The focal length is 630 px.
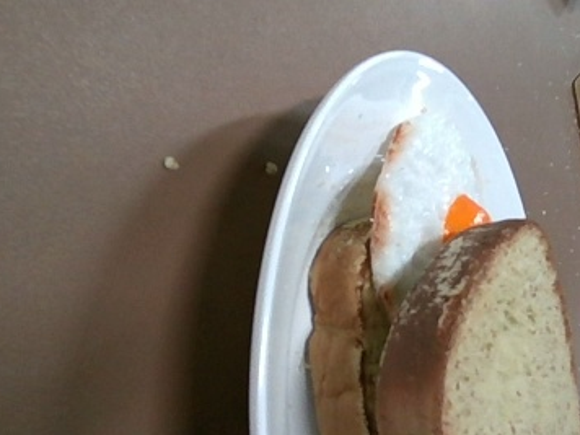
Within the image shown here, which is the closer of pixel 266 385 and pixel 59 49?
pixel 266 385

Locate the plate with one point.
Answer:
(295,302)

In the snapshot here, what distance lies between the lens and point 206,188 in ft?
0.553

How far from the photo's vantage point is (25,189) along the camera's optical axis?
127mm

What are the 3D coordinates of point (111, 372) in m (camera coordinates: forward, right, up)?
(0.136, -0.038, -0.033)

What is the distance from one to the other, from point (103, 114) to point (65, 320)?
0.153 feet

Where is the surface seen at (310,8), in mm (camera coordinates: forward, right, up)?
(225, 7, 71)

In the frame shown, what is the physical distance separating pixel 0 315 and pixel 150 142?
55 millimetres

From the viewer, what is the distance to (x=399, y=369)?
149 mm

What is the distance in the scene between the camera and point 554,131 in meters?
0.518

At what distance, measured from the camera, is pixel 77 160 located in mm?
138

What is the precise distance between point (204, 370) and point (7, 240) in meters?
0.058

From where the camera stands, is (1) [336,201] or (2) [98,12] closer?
(2) [98,12]

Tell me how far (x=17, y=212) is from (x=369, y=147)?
0.109m

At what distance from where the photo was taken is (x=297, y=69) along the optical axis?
8.38 inches

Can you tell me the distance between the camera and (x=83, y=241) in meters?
0.136

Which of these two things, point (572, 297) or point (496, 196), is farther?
point (572, 297)

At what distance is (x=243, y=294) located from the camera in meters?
0.174
